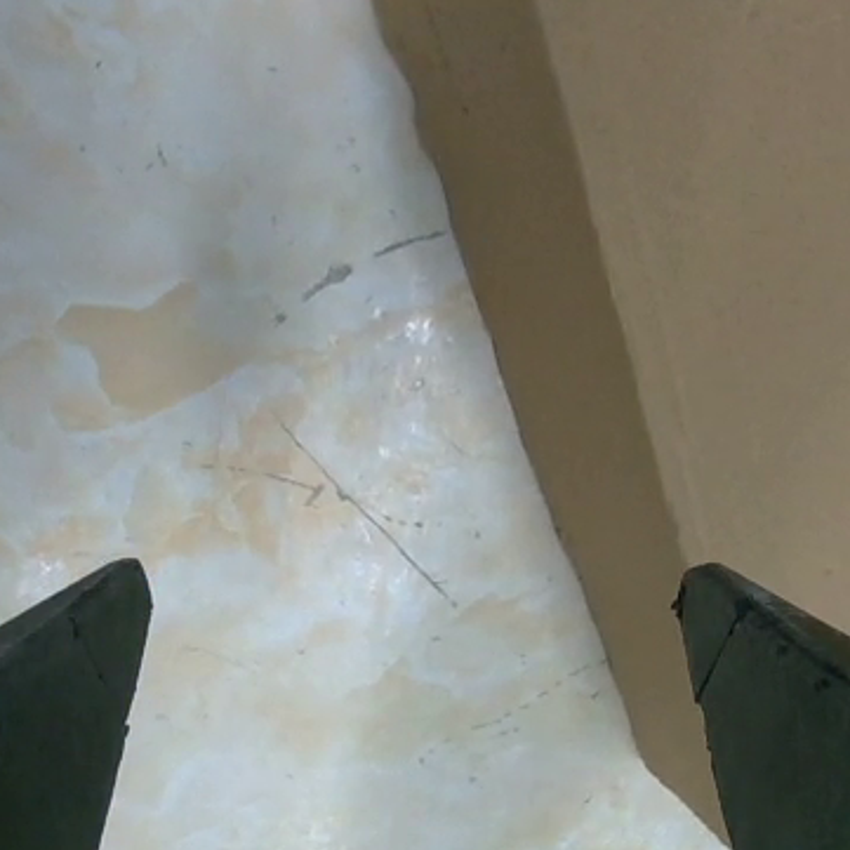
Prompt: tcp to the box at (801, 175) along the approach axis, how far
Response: 8.2 cm.

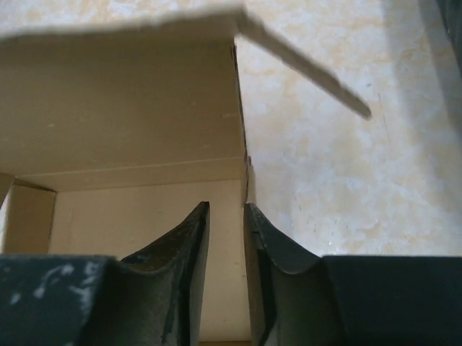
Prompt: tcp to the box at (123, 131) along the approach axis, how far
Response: 6.9 cm.

